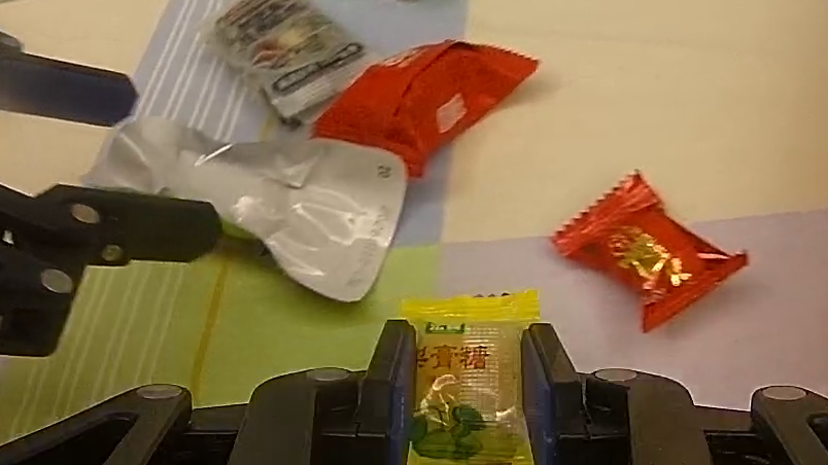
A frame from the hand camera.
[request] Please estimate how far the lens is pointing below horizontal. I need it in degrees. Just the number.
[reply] 54
